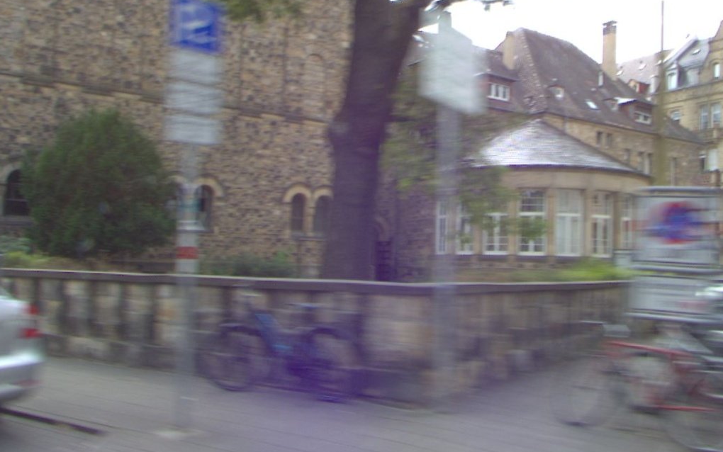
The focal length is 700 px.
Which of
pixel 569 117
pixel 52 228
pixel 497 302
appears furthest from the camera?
pixel 569 117

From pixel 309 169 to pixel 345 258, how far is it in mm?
15314

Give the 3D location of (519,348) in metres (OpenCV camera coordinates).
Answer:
(1.99, 1.47, 8.57)

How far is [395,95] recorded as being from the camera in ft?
36.7

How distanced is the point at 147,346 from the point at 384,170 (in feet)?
21.1

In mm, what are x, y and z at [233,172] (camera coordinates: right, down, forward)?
(-4635, -1869, 25788)

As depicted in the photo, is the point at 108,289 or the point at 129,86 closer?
the point at 108,289

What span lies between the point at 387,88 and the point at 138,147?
12.7 m

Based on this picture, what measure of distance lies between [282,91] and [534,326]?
1970cm

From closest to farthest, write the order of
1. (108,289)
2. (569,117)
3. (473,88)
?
(473,88) < (108,289) < (569,117)

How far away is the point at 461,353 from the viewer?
713 cm

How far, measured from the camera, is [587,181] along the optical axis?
2659 centimetres

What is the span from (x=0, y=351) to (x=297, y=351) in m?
2.55

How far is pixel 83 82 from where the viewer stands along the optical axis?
2317 centimetres

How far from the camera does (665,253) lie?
6024 millimetres

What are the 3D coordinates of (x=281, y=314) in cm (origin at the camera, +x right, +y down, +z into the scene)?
(-84, 90, 733)

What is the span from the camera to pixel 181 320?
8.18 meters

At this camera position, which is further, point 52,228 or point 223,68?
point 52,228

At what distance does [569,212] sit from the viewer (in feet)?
88.5

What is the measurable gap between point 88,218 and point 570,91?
1114 inches

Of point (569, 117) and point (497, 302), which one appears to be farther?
point (569, 117)

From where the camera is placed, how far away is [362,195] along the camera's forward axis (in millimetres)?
12375

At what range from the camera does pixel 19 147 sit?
22196mm
